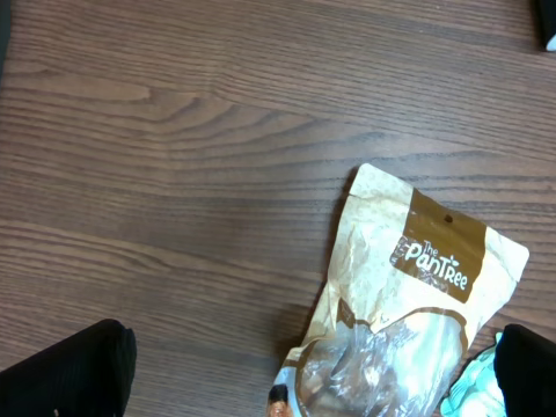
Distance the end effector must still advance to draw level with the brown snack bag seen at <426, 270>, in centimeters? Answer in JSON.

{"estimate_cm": 14.4}

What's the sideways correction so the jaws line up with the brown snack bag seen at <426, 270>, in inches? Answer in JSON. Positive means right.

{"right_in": 3.2}

